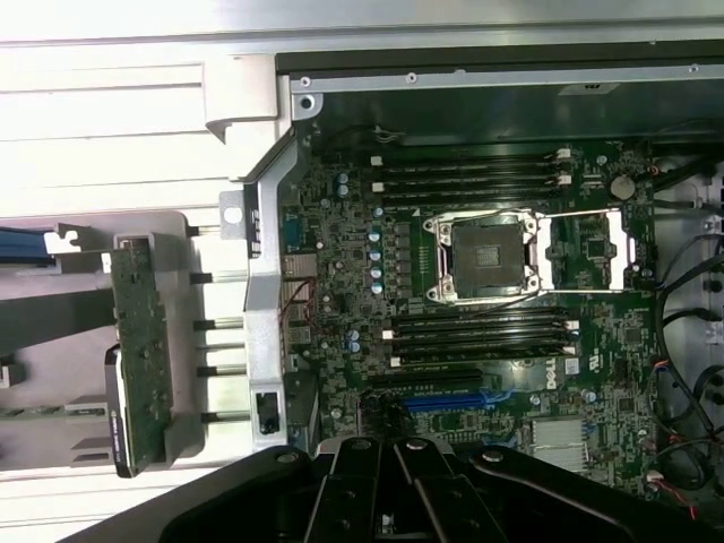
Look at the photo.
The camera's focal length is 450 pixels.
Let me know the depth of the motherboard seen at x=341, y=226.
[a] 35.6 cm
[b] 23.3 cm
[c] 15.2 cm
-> a
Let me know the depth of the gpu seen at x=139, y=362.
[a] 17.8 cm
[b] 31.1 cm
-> b
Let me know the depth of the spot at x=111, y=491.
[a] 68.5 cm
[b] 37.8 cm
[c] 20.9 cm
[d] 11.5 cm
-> b
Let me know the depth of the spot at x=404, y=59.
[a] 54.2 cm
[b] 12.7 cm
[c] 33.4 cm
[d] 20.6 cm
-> d
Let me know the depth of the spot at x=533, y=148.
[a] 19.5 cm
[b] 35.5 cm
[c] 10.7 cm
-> b
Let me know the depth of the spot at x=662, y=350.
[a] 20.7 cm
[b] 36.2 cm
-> b
